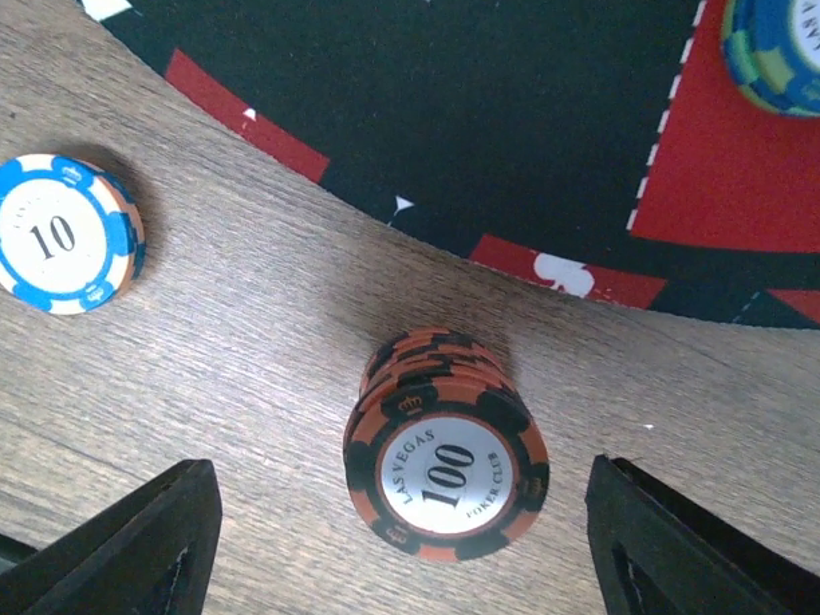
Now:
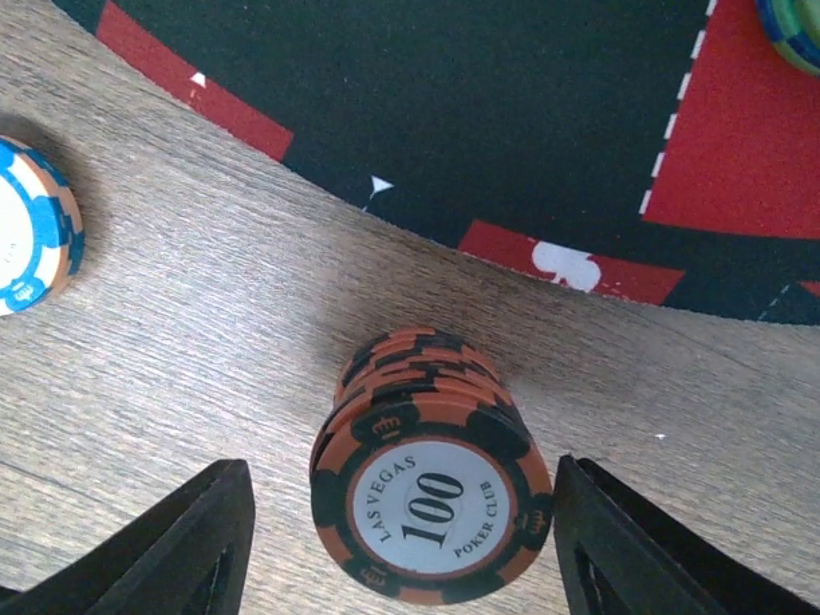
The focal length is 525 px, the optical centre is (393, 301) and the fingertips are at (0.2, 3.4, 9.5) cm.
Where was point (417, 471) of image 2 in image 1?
[435, 443]
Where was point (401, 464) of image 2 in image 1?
[422, 436]
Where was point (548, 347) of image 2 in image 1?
[548, 346]
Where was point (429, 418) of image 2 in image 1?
[446, 398]
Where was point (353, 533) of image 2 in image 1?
[380, 497]
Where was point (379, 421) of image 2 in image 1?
[404, 400]
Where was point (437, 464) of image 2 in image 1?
[452, 437]
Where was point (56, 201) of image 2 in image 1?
[126, 216]
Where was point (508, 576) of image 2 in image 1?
[511, 535]
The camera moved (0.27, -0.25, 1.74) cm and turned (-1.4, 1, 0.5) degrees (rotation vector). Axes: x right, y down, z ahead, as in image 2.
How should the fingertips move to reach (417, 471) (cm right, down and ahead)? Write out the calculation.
In image 1: (435, 443)
Lens distortion: small
Corrected for the turn = (435, 443) rotated by (1.4, -1, -0.5) degrees = (427, 429)
Disparity in y = 429 - 471 = -42 px
Pixels from centre = 429 - 301 = 128 px
Depth = (focal length × move down - pixels from centre × move ahead) / disparity = (525 × (-0.25) - 128 × 1.74) / (-42) = (-131.25 - 222.72) / (-42) = -353.97 / (-42) = 8.4 cm
Right of the camera = (x - centre x) × depth / focal length = (417 - 393) × 8.4 / 525 = 0.4 cm
Down from the camera = (y - centre y) × depth / focal length = (471 - 301) × 8.4 / 525 = 2.7 cm
Offset = (right, down, depth) - fingertips = (0.4, 2.7, 8.4) - (0.2, 3.4, 9.5) = (0.2, -0.7, -1.1) cm
Between the fingers? maybe
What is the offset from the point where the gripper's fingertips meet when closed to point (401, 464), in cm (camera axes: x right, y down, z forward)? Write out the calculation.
In image 1: (422, 436)
Lens distortion: small
Corrected for the turn = (422, 436) rotated by (1.4, -1, -0.5) degrees = (414, 422)
Disparity in y = 422 - 464 = -42 px
Pixels from centre = 422 - 301 = 121 px
Depth = (focal length × move down - pixels from centre × move ahead) / disparity = (525 × (-0.25) - 121 × 1.74) / (-42) = (-131.25 - 210.54) / (-42) = -341.79 / (-42) = 8.1 cm
Right of the camera = (x - centre x) × depth / focal length = (401 - 393) × 8.1 / 525 = 0.1 cm
Down from the camera = (y - centre y) × depth / focal length = (464 - 301) × 8.1 / 525 = 2.5 cm
Offset = (right, down, depth) - fingertips = (0.1, 2.5, 8.1) - (0.2, 3.4, 9.5) = (-0.1, -0.9, -1.4) cm
Between the fingers? maybe
